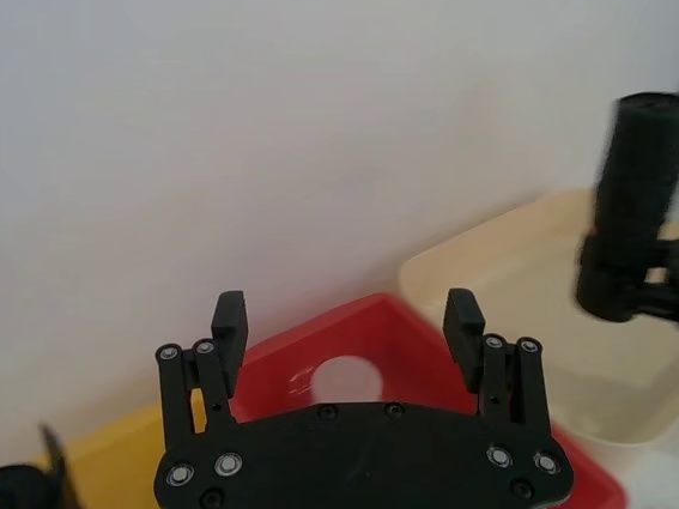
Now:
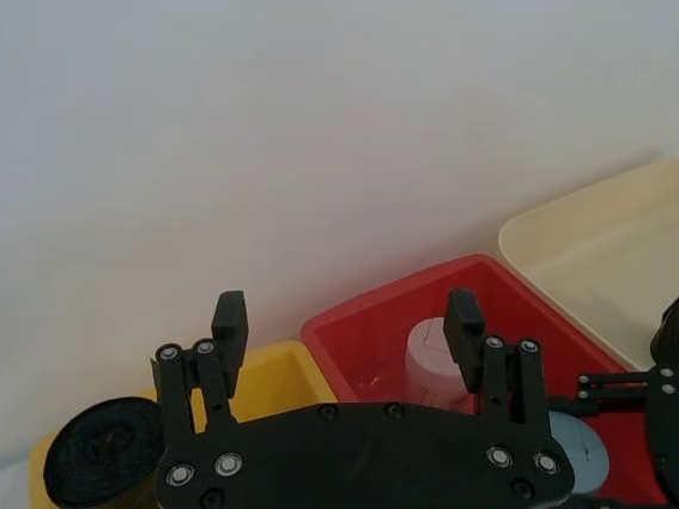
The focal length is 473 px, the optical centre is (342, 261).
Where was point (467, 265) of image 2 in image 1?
[367, 305]
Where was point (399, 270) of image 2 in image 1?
[305, 312]
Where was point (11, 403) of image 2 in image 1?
out of view
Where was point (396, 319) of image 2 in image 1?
[303, 359]
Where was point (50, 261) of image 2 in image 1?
out of view
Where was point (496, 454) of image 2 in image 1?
on the gripper
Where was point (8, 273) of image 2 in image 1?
out of view
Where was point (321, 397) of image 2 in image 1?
hidden
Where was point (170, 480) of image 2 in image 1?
on the gripper
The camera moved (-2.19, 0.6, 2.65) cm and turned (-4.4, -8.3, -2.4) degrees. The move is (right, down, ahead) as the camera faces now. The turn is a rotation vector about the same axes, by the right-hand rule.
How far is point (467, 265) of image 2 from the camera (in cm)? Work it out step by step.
Same point in image 1: (367, 305)
Lens distortion: small
Corrected for the turn = (367, 305) rotated by (4.4, 8.3, 2.4) degrees = (435, 271)
Disparity in x = 435 - 467 = -32 px
Pixels from centre = 435 - 342 = 93 px
Depth = (focal length * move right - pixels from centre * move ahead) / disparity = (473 * (-2.19) - 93 * 2.65) / (-32) = (-1035.87 - 246.45) / (-32) = -1282.32 / (-32) = 40.1 cm
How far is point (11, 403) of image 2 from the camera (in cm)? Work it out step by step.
Same point in image 1: out of view, so can't triangulate
Depth by eye ≈ 29.7 cm
